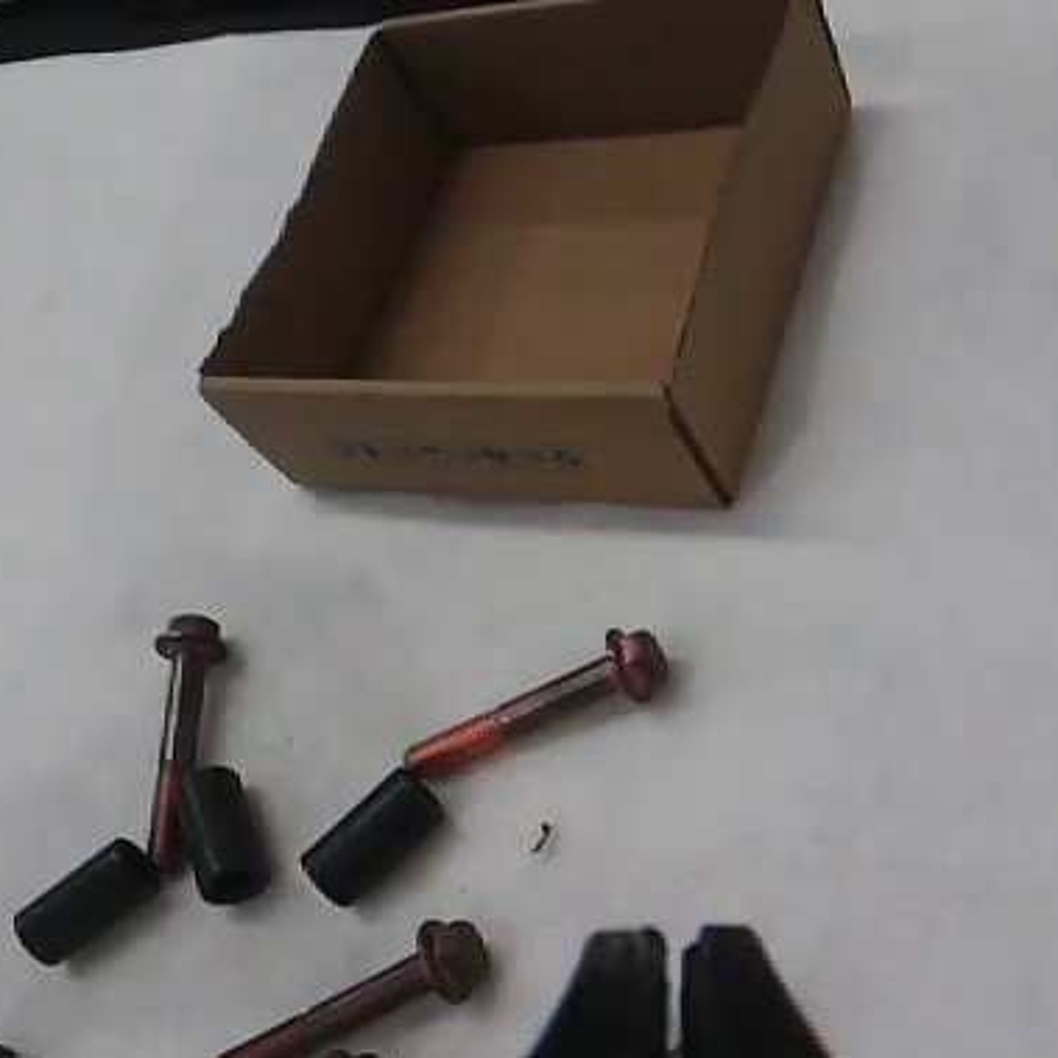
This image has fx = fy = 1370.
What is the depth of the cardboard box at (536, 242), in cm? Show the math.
Real size: about 16.0 cm
Opposite edges: (284, 231), (805, 255)
Size in pixels = sqrt((805 - 284)^2 + (255 - 231)^2) = 522 px
Depth = focal length * real size / size in pixels = 1370 * 16.0 / 522 = 42.0 cm
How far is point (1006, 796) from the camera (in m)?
0.301
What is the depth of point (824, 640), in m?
0.334
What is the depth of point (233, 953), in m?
0.351
